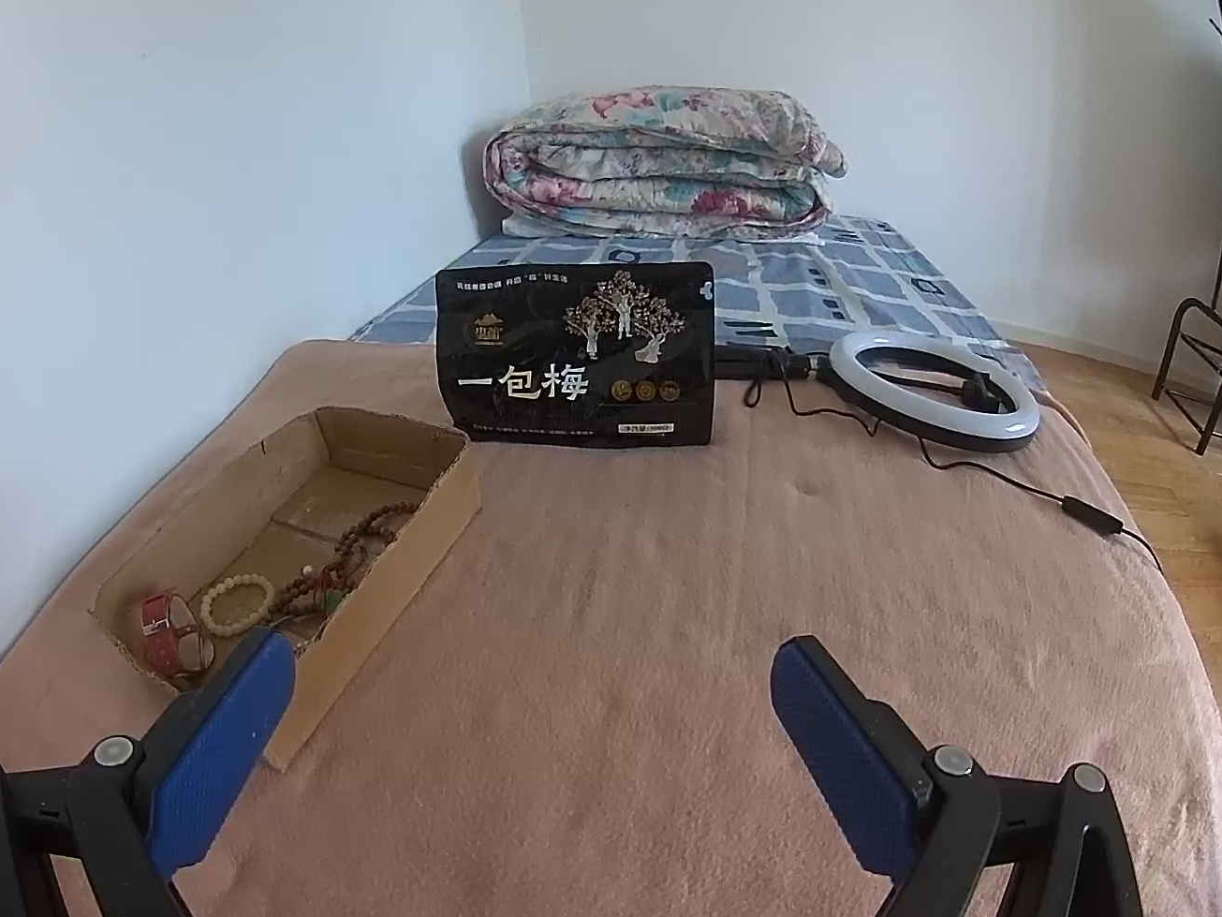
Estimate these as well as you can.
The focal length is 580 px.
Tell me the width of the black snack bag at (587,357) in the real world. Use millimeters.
153 millimeters.

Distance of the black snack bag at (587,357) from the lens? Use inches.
18.6 inches.

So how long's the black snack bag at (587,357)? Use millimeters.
231 millimeters.

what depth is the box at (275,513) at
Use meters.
0.442 meters.

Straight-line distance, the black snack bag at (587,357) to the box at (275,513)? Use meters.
0.289 meters.

